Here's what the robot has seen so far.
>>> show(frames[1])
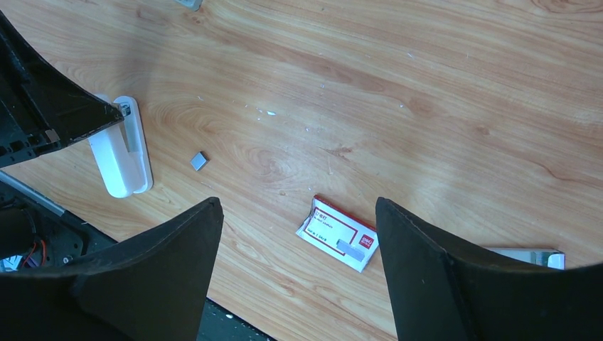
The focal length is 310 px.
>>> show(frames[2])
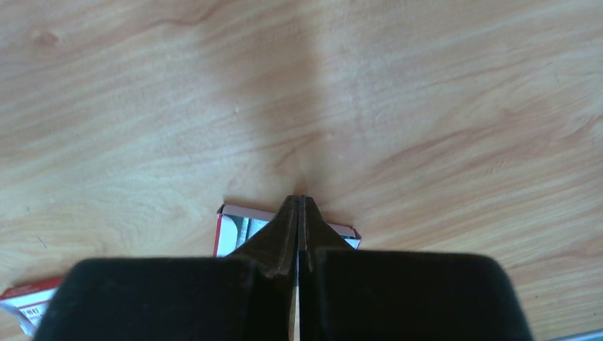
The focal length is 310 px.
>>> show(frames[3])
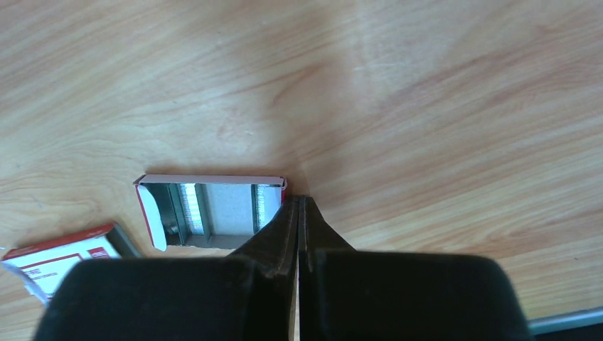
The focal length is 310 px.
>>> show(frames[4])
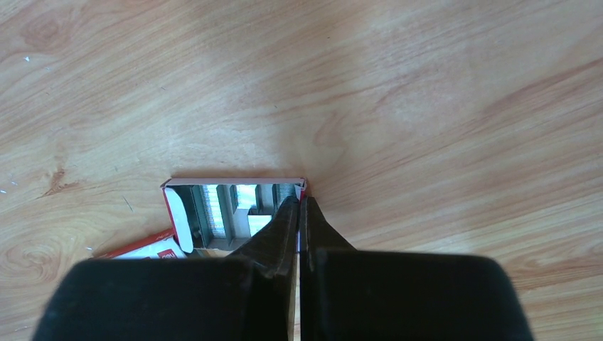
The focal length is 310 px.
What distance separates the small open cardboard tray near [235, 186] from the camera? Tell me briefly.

Maybe 14.7 cm.

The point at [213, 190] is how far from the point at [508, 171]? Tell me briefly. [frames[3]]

Estimated: 13.7 cm.

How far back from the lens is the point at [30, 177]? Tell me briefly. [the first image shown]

I'd estimate 40.2 cm.

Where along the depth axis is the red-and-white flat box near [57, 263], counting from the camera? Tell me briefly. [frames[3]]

Its depth is about 16.1 cm.

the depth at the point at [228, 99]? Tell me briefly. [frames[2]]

The depth is 13.2 cm.

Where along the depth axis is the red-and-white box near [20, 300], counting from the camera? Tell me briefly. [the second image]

The camera is 16.3 cm from the red-and-white box near [20, 300].

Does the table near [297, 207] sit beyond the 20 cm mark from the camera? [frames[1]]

yes

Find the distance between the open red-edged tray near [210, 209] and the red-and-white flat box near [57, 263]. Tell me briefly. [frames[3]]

It's about 9.1 cm.

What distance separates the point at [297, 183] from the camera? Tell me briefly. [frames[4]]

It's about 14.3 cm away.

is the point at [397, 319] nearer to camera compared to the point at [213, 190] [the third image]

yes

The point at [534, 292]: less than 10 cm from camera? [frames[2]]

no

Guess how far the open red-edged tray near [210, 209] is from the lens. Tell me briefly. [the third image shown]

15.0 cm, roughly.

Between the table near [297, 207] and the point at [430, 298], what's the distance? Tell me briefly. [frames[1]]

Straight line: 20.7 cm.

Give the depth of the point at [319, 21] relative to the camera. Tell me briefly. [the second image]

Roughly 12.0 cm from the viewpoint.

